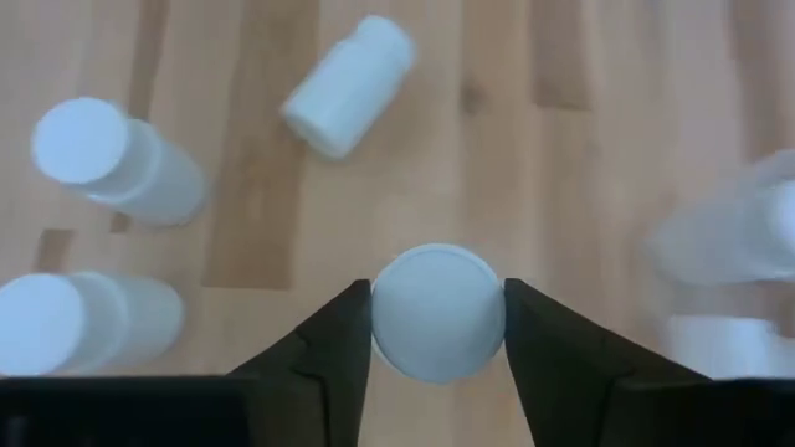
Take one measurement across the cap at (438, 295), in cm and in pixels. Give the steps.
Physical size ~ 3.5 cm
Opposite edges: (438, 243), (438, 383)
Size in pixels = 383 - 243 = 140 px
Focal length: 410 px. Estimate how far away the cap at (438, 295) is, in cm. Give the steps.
Depth = focal length * physical size / size in pixels = 410 * 3.5 / 140 = 10.2 cm
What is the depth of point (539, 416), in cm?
8.1
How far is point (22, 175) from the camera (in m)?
0.217
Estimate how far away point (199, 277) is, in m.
0.211
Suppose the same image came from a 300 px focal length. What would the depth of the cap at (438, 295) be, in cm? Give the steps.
Depth = focal length * physical size / size in pixels = 300 * 3.5 / 140 = 7.5 cm
